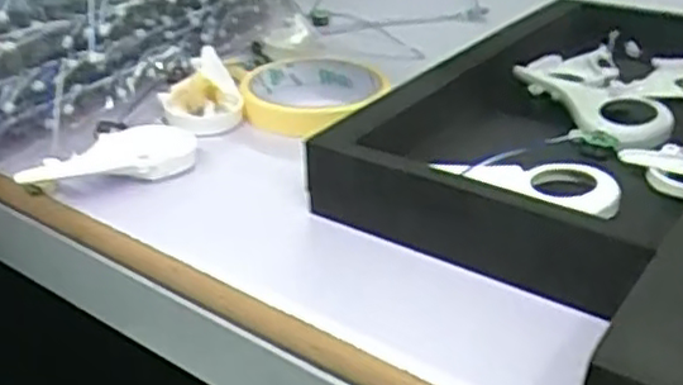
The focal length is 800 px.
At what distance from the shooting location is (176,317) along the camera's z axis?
0.351m

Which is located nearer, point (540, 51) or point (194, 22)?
point (540, 51)

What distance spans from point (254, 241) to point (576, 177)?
6.18 inches

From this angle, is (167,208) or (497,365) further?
(167,208)

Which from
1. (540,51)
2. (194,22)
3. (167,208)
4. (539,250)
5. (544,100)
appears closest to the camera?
(539,250)

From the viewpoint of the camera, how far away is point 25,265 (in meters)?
0.425

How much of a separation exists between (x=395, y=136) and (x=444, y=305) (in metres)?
0.090

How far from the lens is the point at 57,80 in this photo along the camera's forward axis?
435mm

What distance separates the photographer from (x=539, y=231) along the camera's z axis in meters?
0.300

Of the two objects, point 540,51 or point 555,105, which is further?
point 540,51

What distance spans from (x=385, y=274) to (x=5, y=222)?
20.9 cm

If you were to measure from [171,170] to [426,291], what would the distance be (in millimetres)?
147

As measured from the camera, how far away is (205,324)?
0.338 metres

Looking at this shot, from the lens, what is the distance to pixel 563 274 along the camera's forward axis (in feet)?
0.999

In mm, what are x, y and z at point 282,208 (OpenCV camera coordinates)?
(-29, 8, 388)

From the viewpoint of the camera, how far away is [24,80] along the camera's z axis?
42.9 cm

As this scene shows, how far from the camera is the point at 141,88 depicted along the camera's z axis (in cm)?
50.0

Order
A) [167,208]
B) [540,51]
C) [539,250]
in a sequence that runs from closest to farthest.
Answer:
[539,250] → [167,208] → [540,51]

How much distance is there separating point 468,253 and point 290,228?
3.80 inches

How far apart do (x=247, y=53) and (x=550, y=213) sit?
1.083 feet

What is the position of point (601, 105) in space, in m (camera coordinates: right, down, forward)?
(0.135, -0.045, 0.418)

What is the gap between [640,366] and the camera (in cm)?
17.5

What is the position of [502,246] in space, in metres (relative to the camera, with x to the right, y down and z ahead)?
(0.063, 0.021, 0.314)
